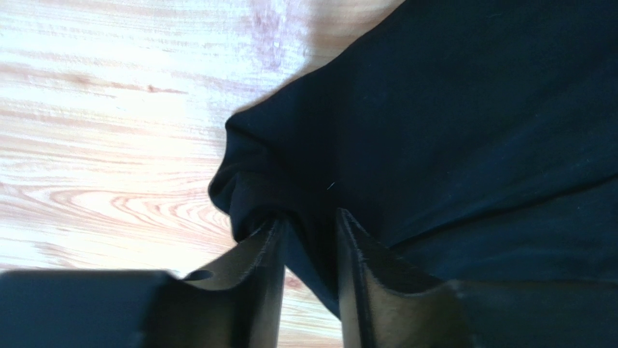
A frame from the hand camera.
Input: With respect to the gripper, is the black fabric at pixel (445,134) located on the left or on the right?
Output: Right
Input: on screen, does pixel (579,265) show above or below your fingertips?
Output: Below
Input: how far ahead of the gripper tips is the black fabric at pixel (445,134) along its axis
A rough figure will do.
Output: About 3 cm
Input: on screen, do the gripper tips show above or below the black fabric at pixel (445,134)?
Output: Below
